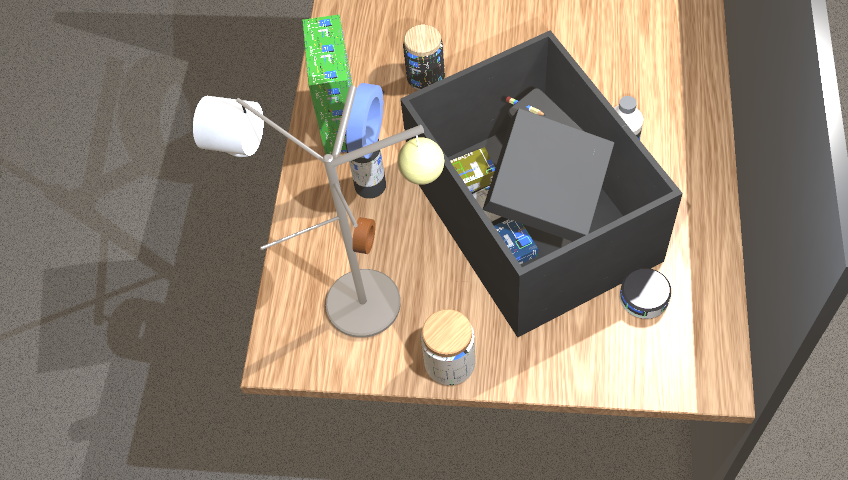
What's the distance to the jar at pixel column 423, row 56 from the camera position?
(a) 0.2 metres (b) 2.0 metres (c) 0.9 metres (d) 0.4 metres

b

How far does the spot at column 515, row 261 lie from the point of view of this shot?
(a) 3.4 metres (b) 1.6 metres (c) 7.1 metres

b

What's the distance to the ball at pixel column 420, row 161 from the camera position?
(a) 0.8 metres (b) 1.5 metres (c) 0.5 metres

b

